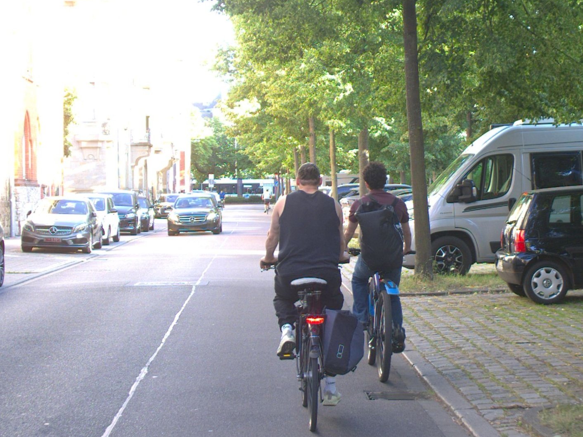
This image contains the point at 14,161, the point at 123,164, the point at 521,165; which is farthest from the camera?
the point at 123,164

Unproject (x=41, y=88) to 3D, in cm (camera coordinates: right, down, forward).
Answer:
(-861, -443, 4877)

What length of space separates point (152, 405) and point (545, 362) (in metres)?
3.77

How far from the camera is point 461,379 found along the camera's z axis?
11489 millimetres

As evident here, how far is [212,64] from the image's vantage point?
59013 millimetres

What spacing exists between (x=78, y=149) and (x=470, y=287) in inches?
1867

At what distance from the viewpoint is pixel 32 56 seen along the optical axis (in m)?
47.0

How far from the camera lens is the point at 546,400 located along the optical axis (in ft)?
33.3

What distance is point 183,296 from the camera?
19911 mm

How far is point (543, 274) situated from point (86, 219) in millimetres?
20830

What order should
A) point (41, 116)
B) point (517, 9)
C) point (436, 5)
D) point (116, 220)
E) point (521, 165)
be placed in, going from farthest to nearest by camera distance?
point (41, 116) → point (116, 220) → point (521, 165) → point (436, 5) → point (517, 9)

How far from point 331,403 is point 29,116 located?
3852 cm

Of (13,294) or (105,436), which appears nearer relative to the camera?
(105,436)

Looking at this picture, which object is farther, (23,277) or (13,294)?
(23,277)

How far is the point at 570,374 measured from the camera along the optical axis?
11445 mm

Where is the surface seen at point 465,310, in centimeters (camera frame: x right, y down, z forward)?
(212, 112, 1724)

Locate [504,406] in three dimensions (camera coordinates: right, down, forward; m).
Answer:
(1.52, 1.33, 10.11)

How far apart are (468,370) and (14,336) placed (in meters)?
5.51

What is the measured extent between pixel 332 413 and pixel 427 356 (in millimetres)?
3945

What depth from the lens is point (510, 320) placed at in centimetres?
1588

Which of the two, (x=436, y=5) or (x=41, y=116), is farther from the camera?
(x=41, y=116)

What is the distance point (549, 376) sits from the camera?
11.4 meters

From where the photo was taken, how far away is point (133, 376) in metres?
12.0
